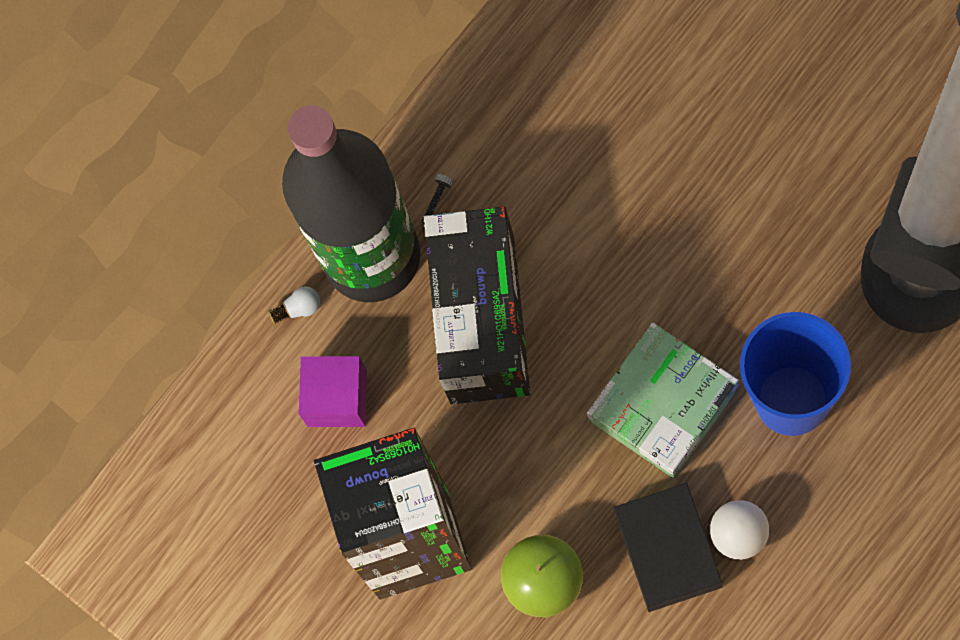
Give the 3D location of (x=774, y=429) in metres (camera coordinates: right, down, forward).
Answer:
(0.217, 0.081, 1.968)

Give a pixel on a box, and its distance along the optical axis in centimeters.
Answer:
(392, 514), 178.6 centimeters

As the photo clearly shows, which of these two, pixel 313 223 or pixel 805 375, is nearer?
pixel 313 223

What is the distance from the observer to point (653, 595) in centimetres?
193.3

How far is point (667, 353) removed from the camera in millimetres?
1975

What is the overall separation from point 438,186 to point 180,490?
303mm

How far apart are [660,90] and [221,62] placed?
1024 mm

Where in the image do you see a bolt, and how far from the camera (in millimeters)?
(438,193), 2044 millimeters

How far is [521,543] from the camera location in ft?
6.345

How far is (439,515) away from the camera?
1783 millimetres

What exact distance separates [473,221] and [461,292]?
55 millimetres

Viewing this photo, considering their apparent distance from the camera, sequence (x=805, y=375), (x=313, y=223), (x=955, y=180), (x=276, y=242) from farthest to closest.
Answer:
(x=276, y=242)
(x=805, y=375)
(x=313, y=223)
(x=955, y=180)

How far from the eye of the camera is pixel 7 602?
284.6 centimetres

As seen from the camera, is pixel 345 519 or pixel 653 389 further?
pixel 653 389

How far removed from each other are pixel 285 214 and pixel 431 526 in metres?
1.181

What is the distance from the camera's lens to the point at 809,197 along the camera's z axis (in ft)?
6.644

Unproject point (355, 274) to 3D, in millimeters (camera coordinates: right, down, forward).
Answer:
(-91, -33, 1961)

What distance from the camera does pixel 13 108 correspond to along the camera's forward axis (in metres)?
2.991

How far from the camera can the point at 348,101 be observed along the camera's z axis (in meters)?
2.956
